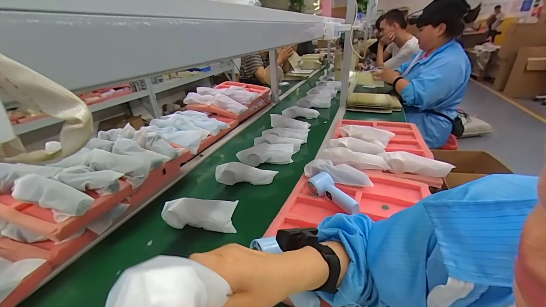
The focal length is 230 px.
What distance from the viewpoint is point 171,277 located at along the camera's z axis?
17.7 cm

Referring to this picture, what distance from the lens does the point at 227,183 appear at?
2.434 feet

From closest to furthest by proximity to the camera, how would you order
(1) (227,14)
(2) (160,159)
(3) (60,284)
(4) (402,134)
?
(1) (227,14), (3) (60,284), (2) (160,159), (4) (402,134)

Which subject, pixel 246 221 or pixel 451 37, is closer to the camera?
pixel 246 221

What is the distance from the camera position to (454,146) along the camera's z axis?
56.32 inches

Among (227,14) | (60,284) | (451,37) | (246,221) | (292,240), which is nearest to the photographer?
(227,14)

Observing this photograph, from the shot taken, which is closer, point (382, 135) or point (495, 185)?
point (495, 185)

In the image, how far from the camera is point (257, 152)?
2.738 feet

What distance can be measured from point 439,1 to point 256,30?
1.41m

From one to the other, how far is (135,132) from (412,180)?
0.87 m

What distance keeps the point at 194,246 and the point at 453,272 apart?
19.70 inches

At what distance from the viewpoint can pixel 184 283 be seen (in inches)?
7.20

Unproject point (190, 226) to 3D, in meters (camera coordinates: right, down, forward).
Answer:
(-0.210, 0.185, 0.595)

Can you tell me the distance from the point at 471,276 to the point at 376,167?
56.9cm

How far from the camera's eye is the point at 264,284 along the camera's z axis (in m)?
0.25

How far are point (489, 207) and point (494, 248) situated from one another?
3.2 centimetres

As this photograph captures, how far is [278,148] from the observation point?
2.724 ft

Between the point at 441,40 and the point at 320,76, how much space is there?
4.690 feet

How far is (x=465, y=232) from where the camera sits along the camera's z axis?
203mm

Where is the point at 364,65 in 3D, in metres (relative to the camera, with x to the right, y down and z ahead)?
(0.925, -0.885, 2.369)

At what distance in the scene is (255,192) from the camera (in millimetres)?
761

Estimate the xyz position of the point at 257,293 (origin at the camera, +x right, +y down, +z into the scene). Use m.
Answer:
(-0.016, 0.148, 0.247)

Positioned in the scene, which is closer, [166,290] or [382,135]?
[166,290]
